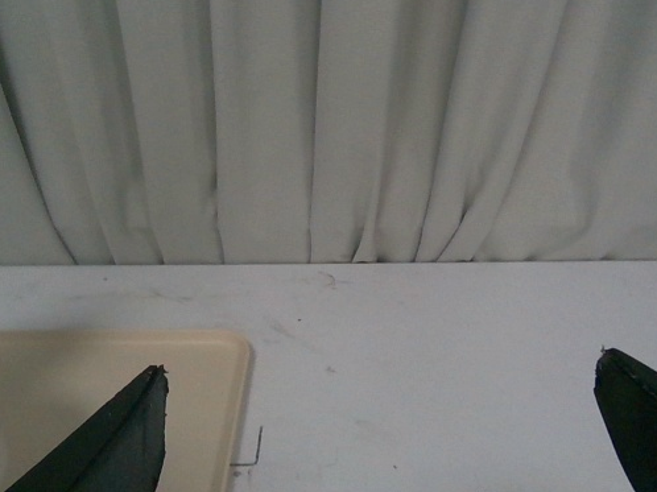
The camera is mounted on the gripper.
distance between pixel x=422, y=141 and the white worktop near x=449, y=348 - 0.208 m.
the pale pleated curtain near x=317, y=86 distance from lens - 0.488 m.
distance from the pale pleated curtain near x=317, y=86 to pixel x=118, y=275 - 0.323 m.
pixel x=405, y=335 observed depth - 0.522 m.
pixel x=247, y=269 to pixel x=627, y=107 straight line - 0.436 m.
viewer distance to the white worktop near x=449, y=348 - 0.508 m.
